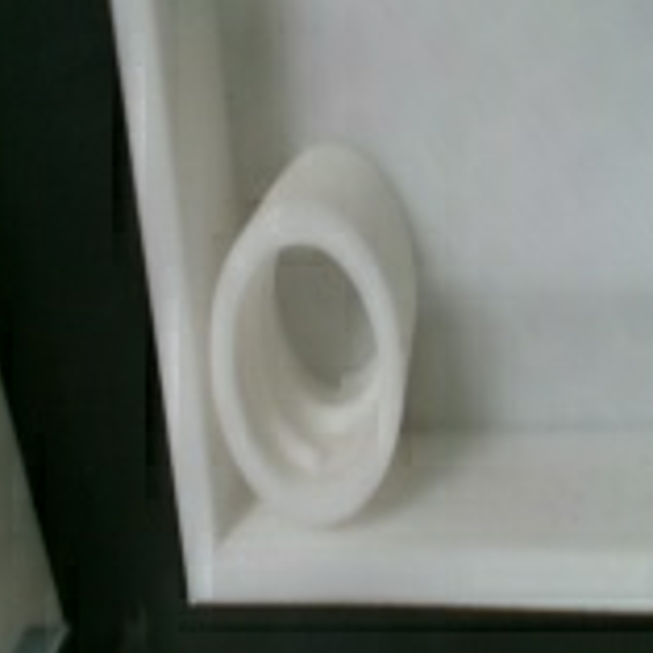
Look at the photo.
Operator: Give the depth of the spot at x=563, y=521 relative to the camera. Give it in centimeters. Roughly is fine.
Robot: 11 cm
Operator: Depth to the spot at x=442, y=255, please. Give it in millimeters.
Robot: 127 mm
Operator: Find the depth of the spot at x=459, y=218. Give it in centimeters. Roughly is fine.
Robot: 13 cm
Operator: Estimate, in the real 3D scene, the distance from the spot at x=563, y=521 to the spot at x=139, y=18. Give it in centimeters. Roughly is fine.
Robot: 8 cm
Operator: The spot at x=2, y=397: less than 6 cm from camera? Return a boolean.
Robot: False
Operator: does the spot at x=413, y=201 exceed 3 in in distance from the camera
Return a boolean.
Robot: True
